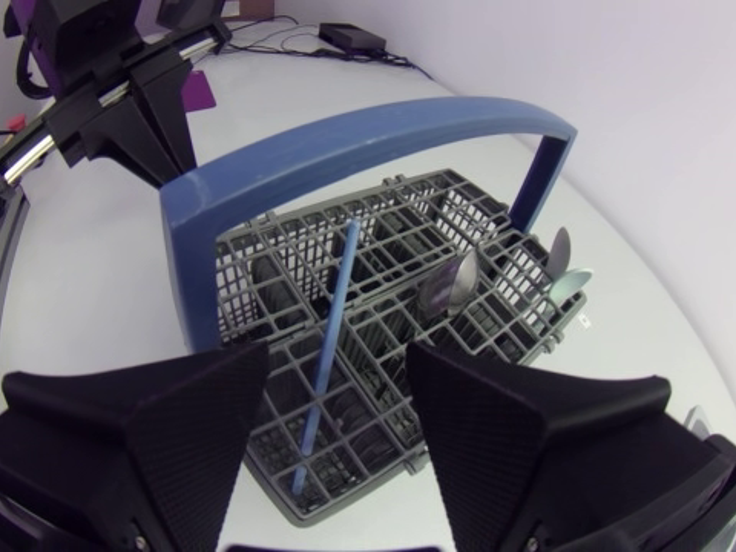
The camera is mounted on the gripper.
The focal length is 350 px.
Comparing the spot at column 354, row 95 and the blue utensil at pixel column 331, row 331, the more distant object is the spot at column 354, row 95.
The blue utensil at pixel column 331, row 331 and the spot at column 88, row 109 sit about one hundred sixty-seven millimetres from each other.
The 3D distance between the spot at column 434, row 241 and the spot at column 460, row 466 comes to one hundred fifty-one millimetres.
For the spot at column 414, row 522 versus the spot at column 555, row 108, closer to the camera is the spot at column 414, row 522.
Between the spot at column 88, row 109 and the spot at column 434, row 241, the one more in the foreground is the spot at column 88, row 109.
